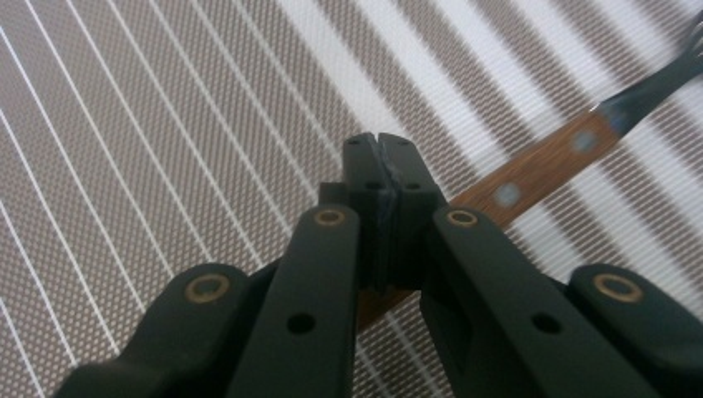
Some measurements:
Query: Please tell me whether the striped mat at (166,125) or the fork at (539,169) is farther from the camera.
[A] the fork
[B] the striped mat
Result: B
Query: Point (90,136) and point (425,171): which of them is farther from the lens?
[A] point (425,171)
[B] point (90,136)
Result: B
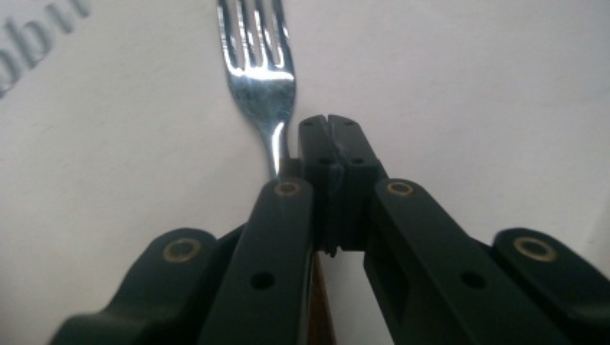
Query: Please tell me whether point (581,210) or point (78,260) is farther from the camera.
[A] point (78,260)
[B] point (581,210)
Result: B
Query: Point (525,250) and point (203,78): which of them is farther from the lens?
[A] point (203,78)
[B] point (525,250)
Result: A
